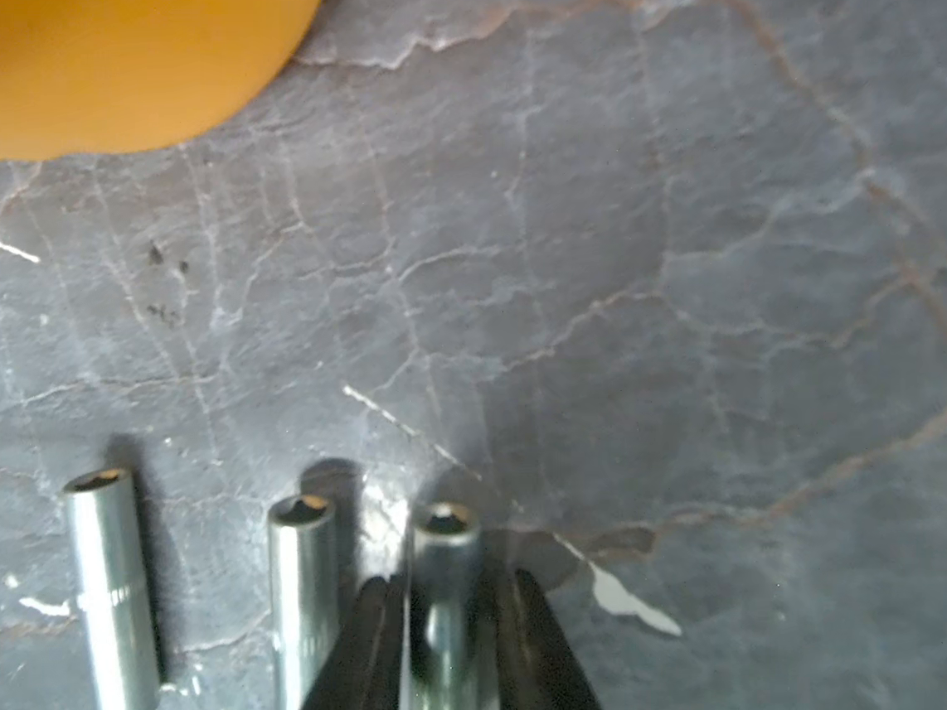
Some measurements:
Which way across the photo must the slim socket @ x=445, y=532 be dragged so that it reaches the thin socket @ x=103, y=519? Answer right or left. left
Would the fingertips overshoot the thin socket @ x=103, y=519 if the gripper advanced 3cm? True or false? true
